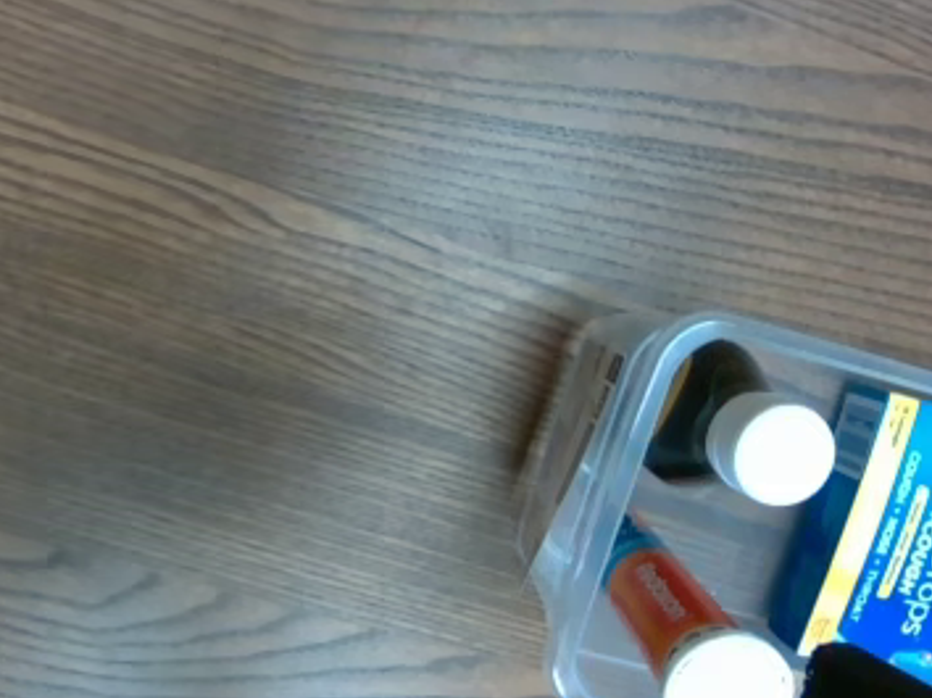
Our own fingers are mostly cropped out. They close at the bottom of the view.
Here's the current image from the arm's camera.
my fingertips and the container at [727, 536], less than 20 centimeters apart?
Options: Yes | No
No
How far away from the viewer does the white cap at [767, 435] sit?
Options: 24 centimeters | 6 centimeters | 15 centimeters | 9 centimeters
24 centimeters
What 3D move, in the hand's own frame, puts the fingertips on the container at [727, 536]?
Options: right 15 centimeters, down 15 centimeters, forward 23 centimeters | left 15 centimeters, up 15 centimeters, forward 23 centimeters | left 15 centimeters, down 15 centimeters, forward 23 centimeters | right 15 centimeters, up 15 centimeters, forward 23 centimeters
right 15 centimeters, down 15 centimeters, forward 23 centimeters
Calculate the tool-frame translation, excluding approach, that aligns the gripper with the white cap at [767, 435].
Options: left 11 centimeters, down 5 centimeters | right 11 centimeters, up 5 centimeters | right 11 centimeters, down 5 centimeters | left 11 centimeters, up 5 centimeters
right 11 centimeters, down 5 centimeters
